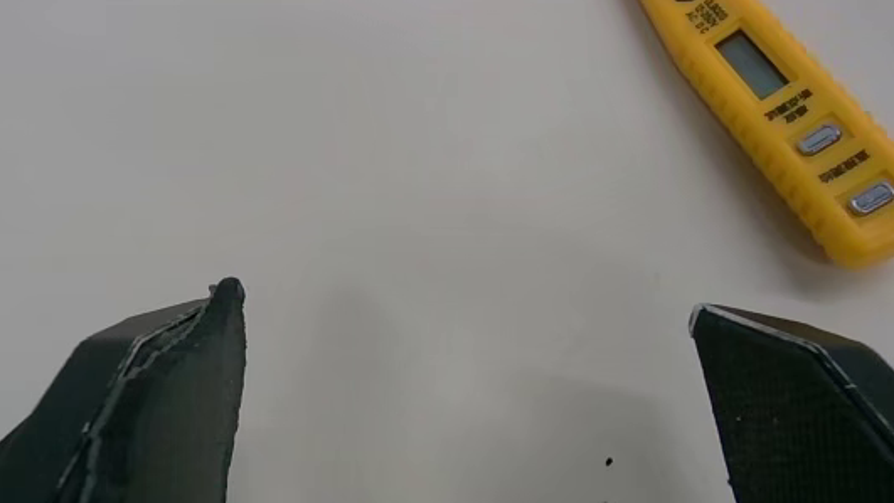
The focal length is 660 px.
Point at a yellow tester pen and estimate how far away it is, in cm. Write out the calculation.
Pixel: (869, 206)
Endpoints: (731, 130), (809, 56)
Apparent span = sqrt((809 - 731)^2 + (130 - 56)^2) = 108 px
True span: about 2.1 cm
Depth = focal length * true span / apparent span = 660 * 2.1 / 108 = 12.8 cm
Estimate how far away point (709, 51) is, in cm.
14.8
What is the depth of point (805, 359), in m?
0.072
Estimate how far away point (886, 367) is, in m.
0.069
